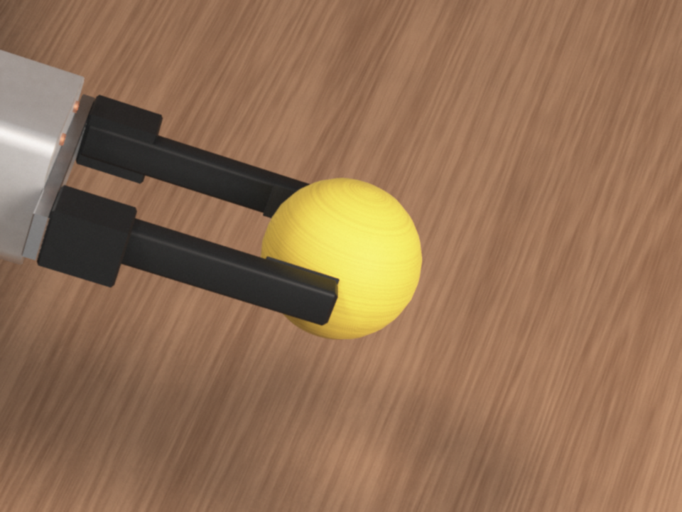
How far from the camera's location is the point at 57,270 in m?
0.585

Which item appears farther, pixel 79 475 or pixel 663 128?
pixel 663 128

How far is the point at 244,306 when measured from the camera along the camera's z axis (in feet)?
3.136

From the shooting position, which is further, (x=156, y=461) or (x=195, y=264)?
(x=156, y=461)

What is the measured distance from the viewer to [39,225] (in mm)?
575

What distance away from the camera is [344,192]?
2.060 ft

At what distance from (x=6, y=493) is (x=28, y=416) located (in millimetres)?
48

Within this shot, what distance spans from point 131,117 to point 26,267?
32.8cm

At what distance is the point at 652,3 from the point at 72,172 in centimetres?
40.7

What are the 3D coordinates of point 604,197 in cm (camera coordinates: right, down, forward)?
(16.7, -3.7, 99.0)

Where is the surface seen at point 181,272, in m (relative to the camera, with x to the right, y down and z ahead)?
(-0.061, 0.006, 0.597)

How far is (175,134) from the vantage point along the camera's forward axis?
3.341ft

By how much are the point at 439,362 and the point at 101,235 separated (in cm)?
39.3

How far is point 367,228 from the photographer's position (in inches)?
24.35

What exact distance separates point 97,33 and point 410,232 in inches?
19.24

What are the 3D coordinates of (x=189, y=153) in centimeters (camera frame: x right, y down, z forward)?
(-6.5, -4.4, 66.7)

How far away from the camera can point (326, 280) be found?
0.609m

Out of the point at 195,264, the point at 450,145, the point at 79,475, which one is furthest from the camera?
the point at 450,145

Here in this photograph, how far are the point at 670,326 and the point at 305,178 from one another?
0.246m

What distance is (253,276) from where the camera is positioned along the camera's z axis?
59.8 centimetres

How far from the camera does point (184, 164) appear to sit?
2.186 feet

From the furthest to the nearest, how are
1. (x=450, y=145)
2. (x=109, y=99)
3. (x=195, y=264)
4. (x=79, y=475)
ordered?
(x=450, y=145), (x=79, y=475), (x=109, y=99), (x=195, y=264)
